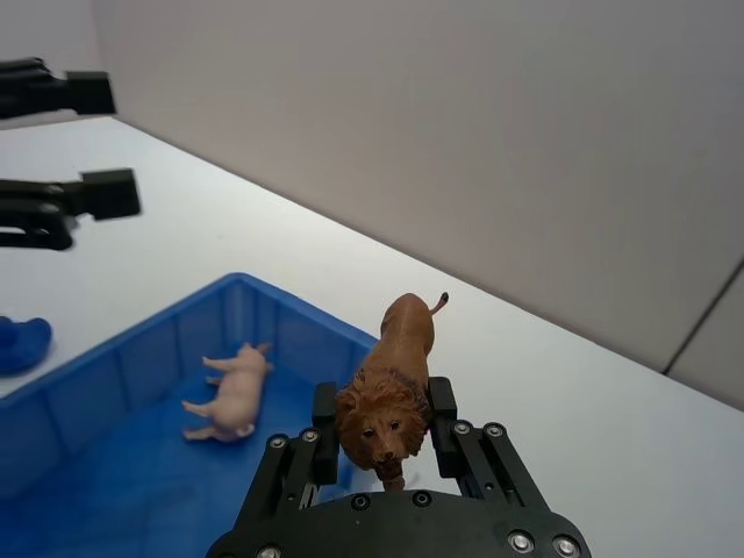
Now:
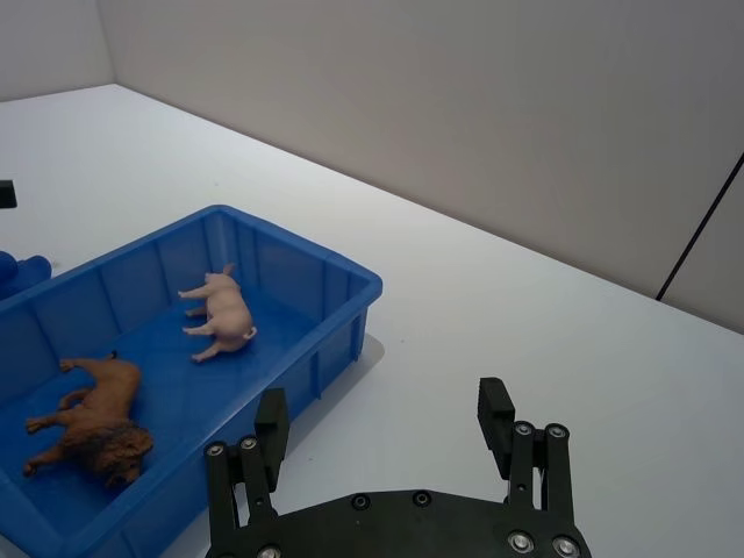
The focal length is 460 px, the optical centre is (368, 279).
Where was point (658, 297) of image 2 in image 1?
[665, 371]
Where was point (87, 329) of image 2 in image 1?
[99, 411]
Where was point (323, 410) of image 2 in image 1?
hidden
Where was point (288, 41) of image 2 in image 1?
[301, 95]
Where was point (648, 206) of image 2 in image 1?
[659, 286]
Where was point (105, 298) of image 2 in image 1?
[119, 377]
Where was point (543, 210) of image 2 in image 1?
[554, 281]
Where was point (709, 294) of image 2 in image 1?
[717, 374]
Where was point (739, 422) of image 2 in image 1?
out of view
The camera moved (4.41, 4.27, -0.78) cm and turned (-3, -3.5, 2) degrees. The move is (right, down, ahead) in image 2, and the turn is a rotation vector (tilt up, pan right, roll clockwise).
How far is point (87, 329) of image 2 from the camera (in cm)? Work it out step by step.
Same point in image 1: (99, 411)
Lens distortion: small
Corrected for the turn = (99, 411) rotated by (3, 3.5, -2) degrees = (143, 390)
Parallax in y = 390 - 329 = 61 px
Pixels from centre = 390 - 279 = 111 px
Depth = (focal length * move down - pixels from centre * move ahead) / parallax = (460 * 4.27 - 111 * (-0.78)) / 61 = (1964.2 - (-86.58)) / 61 = 2050.78 / 61 = 33.6 cm
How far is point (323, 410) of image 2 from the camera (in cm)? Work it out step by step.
Same point in image 1: hidden, so can't triangulate
Estimated depth ≈ 32.5 cm
